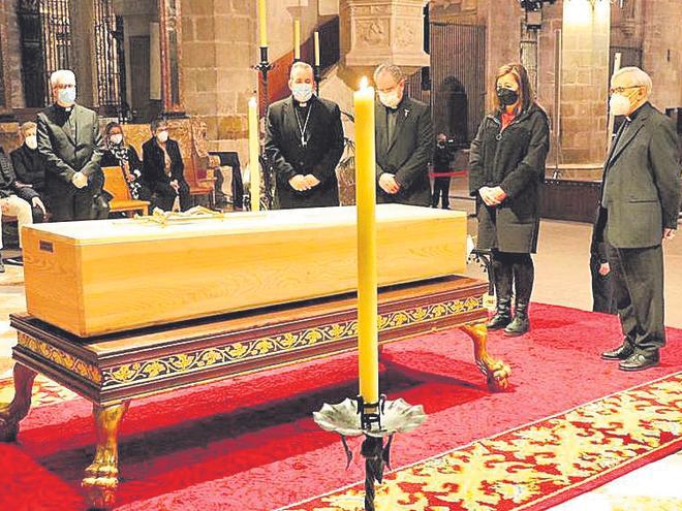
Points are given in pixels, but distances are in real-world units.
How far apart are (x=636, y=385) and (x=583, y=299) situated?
241cm

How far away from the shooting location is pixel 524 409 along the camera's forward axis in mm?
4167

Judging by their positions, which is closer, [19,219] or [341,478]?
[341,478]

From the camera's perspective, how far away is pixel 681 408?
4.18m

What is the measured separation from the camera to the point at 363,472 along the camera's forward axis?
3.46 metres

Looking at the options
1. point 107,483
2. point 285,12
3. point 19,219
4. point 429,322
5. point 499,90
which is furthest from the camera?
point 285,12

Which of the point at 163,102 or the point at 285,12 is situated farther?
the point at 285,12

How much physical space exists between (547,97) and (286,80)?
164 inches

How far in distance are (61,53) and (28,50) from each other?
0.80m

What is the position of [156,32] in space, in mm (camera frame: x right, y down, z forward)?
(-2264, -2744, 11396)

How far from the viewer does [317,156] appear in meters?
5.73

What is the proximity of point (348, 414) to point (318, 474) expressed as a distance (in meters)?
1.66

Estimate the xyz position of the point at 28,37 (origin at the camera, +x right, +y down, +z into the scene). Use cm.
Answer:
(-534, -373, 1594)

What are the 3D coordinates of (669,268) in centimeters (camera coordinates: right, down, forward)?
(303, 12, 836)

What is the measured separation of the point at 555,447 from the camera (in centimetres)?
371

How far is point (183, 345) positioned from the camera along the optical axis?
3.36 metres

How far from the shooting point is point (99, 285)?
324 centimetres

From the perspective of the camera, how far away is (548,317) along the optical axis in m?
6.01

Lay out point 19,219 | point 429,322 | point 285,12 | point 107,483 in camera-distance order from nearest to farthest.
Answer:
point 107,483 < point 429,322 < point 19,219 < point 285,12

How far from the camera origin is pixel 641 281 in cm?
475

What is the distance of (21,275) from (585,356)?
207 inches

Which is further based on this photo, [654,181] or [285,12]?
[285,12]

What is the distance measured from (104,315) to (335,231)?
41.2 inches
